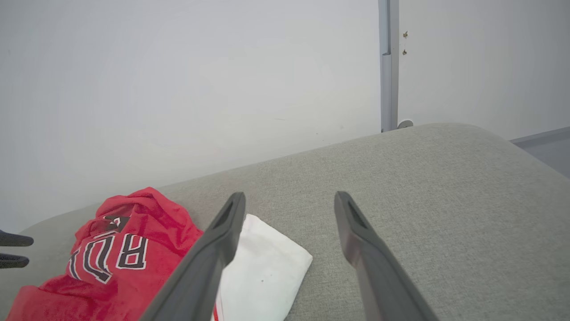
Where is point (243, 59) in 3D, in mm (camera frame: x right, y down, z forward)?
(-88, -220, 484)

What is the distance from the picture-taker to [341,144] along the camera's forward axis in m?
0.415

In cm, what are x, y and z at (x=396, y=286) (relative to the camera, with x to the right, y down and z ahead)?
(3.2, 3.5, 6.1)

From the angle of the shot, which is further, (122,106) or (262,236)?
(122,106)

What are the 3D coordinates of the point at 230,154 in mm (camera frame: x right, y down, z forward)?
(-143, -13, 596)

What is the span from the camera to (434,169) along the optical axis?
0.306 m

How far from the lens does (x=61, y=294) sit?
0.215 meters

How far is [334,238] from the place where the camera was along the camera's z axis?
0.248m

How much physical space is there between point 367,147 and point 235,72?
1.074 feet

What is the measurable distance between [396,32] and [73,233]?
817 millimetres

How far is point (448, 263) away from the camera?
0.200m

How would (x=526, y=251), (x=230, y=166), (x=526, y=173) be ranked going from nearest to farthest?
(x=526, y=251) → (x=526, y=173) → (x=230, y=166)

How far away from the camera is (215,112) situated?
0.536 meters

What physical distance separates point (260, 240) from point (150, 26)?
18.63 inches

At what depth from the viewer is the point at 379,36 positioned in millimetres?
523

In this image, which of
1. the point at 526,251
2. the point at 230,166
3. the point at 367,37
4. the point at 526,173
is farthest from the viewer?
the point at 230,166

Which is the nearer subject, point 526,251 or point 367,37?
point 526,251

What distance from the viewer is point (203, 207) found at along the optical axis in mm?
356

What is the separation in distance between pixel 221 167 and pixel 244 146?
94mm

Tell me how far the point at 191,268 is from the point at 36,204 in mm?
908

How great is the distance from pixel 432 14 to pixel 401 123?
0.276m

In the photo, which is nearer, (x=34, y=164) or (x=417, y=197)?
(x=417, y=197)

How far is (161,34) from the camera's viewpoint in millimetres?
446
